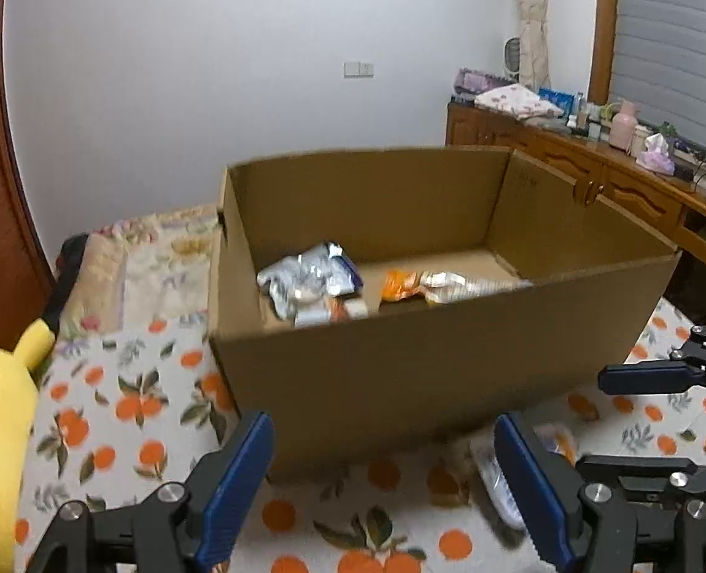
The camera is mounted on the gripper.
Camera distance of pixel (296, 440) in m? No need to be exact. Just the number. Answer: 0.18
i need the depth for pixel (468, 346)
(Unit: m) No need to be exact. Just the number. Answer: 0.17
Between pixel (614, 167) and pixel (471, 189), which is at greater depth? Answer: pixel (614, 167)
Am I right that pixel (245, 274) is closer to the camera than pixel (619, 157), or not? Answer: Yes.
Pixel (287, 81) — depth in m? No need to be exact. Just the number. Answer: 1.73
